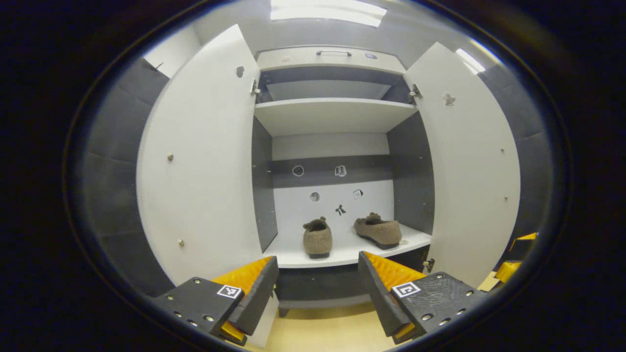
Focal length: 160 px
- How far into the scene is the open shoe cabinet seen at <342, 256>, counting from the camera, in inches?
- Roughly 14.6 inches
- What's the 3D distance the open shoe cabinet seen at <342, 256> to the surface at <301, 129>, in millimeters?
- Roughly 522 millimeters
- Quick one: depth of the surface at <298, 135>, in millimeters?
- Roughly 630 millimeters
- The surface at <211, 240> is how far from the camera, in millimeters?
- Roughly 181 millimeters
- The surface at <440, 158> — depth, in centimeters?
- Roughly 32.5 centimeters
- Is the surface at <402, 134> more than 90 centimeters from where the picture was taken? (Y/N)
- N
